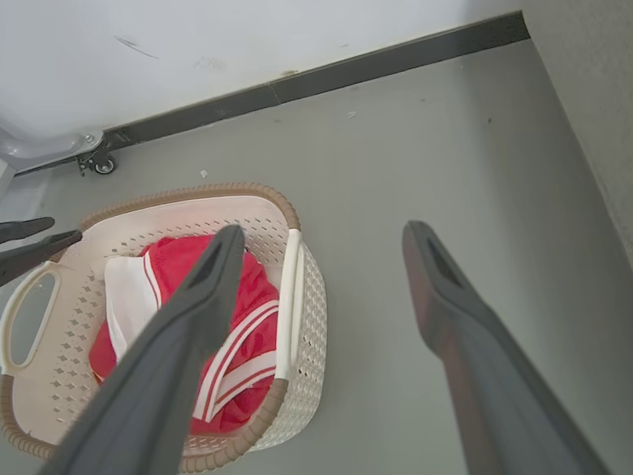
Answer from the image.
dist the clothing seen at x=256, y=292 to the black baseboard seen at x=350, y=69? Tell me briefly.
roughly 0.367 m
dist the basket seen at x=49, y=386 to the caster seen at x=102, y=165? Tell me briefly.
roughly 0.414 m
dist the spot at x=107, y=198 to the spot at x=20, y=436? Tell me briefly.
roughly 0.444 m
dist the spot at x=365, y=185 to the spot at x=79, y=205? Tell me briefly.
roughly 0.522 m
